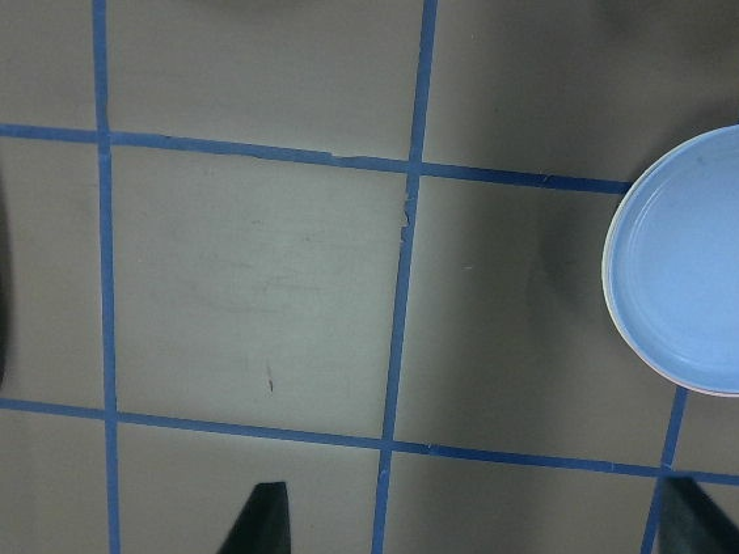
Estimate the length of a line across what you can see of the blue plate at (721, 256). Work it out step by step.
Real size ~ 20.3 cm
Edge pixels: (720, 129), (720, 393)
Size in pixels = 393 - 129 = 264 px
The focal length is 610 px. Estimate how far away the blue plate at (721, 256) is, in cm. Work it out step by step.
Depth = focal length * real size / size in pixels = 610 * 20.3 / 264 = 46.9 cm
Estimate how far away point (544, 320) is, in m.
0.497
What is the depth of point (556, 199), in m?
0.471
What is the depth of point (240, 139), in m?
0.468
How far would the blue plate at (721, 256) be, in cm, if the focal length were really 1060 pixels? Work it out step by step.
Depth = focal length * real size / size in pixels = 1060 * 20.3 / 264 = 81.5 cm
